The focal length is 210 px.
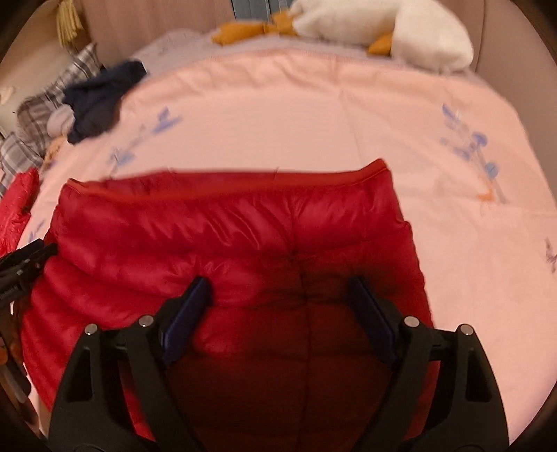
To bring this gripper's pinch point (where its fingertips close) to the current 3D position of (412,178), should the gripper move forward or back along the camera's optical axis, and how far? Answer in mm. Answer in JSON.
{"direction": "forward", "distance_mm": 65}

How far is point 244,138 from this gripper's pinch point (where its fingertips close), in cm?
20.2

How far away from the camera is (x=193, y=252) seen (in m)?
0.11

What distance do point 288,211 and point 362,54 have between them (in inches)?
17.61

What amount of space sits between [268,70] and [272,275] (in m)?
0.37

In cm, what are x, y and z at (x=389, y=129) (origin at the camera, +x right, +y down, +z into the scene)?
(14.9, -12.4, 24.5)

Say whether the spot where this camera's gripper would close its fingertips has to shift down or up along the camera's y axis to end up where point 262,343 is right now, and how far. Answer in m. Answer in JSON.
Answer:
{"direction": "down", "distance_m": 0.020}

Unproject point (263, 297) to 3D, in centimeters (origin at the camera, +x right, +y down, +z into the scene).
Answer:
(-0.8, 3.8, 10.1)

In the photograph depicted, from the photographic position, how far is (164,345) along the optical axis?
2.33 inches

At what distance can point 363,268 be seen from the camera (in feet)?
0.34

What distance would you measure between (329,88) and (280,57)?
0.11m

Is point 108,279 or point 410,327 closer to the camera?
point 410,327

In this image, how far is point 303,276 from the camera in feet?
0.35

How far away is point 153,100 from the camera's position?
37.7 cm

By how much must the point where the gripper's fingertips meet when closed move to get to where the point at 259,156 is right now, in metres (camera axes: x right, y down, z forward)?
(-0.025, -0.111, 0.108)

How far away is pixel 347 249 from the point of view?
111 mm

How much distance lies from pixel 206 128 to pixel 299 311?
11.67 inches

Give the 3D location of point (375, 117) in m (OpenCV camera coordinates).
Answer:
(0.138, -0.150, 0.262)

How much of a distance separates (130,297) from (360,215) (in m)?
0.15

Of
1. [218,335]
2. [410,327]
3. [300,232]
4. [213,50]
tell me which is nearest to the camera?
[410,327]

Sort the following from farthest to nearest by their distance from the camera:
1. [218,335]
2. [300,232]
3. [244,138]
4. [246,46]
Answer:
[246,46] > [244,138] > [300,232] > [218,335]

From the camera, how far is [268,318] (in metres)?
0.10

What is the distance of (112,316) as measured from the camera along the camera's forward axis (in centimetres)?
9.5

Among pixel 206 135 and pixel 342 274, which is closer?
pixel 342 274

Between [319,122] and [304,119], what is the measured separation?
0.070ft

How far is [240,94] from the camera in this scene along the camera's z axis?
345 mm

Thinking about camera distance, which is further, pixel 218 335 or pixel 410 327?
pixel 218 335
